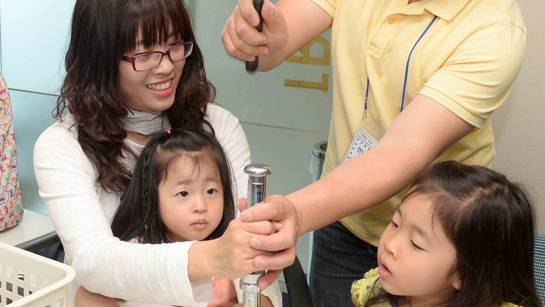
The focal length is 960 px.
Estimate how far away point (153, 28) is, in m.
1.564
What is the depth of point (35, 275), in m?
1.332
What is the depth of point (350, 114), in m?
1.609
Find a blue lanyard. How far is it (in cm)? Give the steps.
Pixel: (405, 73)
Opposite edges: (365, 120), (435, 16)
Span in pixels = √((435 − 365)² + (120 − 16)²) = 125 px
True span ≈ 20.7 cm
Distance = focal length × true span / span in pixels = 960 × 20.7 / 125 = 159.0 cm
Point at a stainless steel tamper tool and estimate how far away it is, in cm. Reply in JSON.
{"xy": [253, 278], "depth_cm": 122.1}
